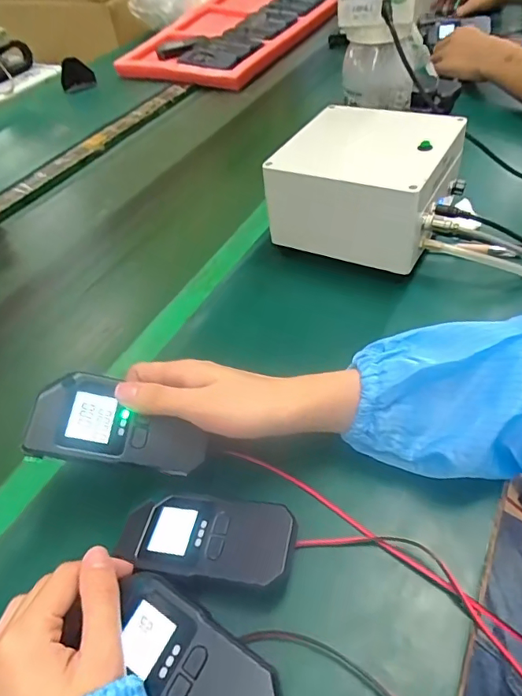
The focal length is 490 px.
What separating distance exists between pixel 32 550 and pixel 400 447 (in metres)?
0.263

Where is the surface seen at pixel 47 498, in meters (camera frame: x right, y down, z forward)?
(-0.156, 0.110, 0.358)

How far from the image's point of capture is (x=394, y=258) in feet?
1.536

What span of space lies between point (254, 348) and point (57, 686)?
315mm

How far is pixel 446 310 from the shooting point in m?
0.484

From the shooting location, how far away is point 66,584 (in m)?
0.270

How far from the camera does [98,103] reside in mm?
974

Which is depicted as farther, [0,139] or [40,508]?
[0,139]

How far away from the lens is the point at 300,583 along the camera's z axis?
313mm

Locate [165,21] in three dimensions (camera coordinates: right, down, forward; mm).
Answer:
(-230, -789, 1186)

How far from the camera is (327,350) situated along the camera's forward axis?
1.620ft

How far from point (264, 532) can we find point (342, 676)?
89mm

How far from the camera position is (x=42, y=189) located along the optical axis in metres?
0.731

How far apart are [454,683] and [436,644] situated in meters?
0.020

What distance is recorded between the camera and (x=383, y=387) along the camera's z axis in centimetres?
32.4

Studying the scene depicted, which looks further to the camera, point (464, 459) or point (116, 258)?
point (116, 258)

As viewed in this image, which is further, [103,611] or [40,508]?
[40,508]

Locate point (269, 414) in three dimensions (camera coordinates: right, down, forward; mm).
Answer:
(6, 45, 327)

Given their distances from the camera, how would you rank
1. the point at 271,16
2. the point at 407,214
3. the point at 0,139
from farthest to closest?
the point at 271,16, the point at 0,139, the point at 407,214

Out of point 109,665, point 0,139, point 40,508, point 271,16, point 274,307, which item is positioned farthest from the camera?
point 271,16

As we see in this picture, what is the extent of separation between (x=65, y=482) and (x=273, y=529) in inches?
6.45

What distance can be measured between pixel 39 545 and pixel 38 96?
97.3 cm

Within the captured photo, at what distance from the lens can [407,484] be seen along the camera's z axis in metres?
0.357
